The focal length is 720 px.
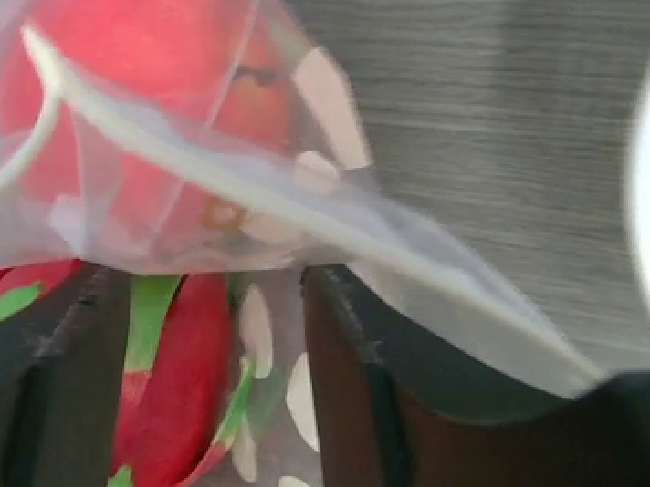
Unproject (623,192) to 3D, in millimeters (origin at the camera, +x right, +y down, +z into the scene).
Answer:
(94, -17, 240)

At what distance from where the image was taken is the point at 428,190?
0.25m

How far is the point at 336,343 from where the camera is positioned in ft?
0.35

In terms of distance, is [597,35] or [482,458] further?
[597,35]

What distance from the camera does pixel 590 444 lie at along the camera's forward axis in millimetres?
42

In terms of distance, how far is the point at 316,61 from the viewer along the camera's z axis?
251 millimetres

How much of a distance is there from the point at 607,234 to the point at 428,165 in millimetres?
60

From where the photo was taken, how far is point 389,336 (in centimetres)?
10.0

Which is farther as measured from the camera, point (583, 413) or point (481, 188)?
point (481, 188)

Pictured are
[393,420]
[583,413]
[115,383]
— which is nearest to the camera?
[583,413]

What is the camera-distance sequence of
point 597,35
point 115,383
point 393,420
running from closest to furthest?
point 393,420 < point 115,383 < point 597,35

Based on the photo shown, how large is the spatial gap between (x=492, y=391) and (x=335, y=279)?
0.158 feet

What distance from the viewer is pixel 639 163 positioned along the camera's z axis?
15.6 centimetres

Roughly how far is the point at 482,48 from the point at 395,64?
29 millimetres

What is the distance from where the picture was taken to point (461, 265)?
247 mm

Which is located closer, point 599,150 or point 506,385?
point 506,385

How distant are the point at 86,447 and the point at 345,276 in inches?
2.06

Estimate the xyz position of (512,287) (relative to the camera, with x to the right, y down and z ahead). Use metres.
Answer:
(0.061, 0.014, 0.250)

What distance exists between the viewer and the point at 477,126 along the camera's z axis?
0.811 feet

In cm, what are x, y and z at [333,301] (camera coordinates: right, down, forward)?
(0.1, 0.9, 11.7)

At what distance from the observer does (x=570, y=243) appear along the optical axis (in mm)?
245
